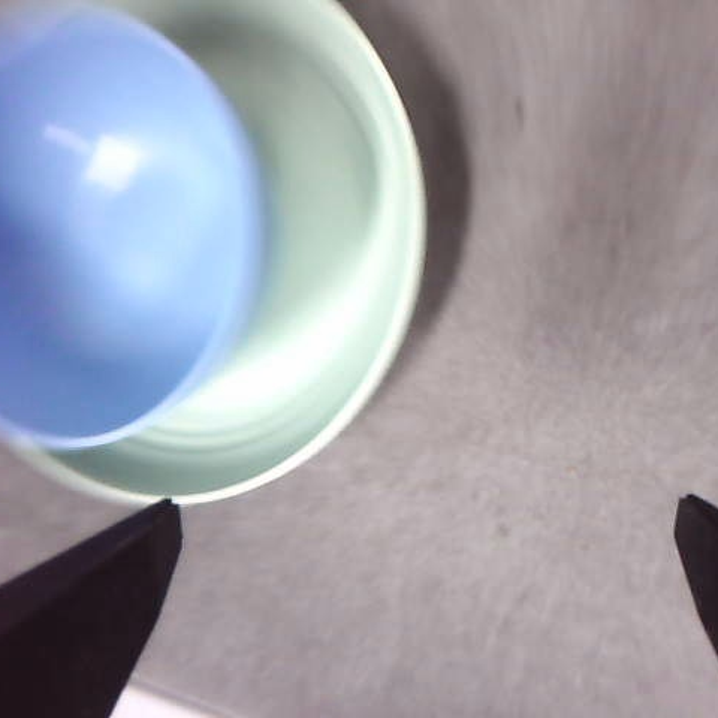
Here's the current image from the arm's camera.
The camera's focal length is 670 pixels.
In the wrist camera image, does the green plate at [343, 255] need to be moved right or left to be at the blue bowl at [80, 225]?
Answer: left
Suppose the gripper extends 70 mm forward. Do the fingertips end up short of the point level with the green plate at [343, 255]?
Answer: yes
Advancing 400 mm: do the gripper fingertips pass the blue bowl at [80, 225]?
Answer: yes
